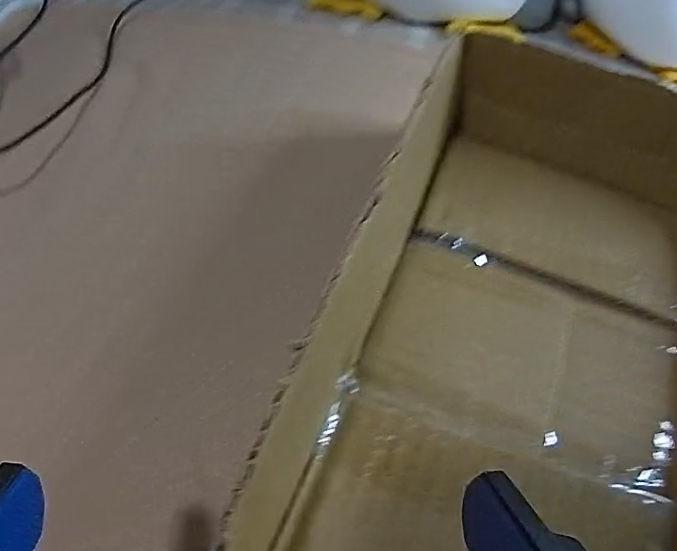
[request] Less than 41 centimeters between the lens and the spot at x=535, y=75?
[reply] yep
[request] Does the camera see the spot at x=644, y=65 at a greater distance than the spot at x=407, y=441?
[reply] yep
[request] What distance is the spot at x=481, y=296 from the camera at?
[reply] 23.7 centimeters
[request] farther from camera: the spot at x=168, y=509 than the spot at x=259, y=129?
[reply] nope
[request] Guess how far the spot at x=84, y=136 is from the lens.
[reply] 30.1 centimeters
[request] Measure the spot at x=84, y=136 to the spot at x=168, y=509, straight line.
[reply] 22.0 centimeters
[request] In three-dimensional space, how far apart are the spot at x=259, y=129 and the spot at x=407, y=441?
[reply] 18.9 centimeters
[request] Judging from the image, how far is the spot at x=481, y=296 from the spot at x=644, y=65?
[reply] 30.3 centimeters
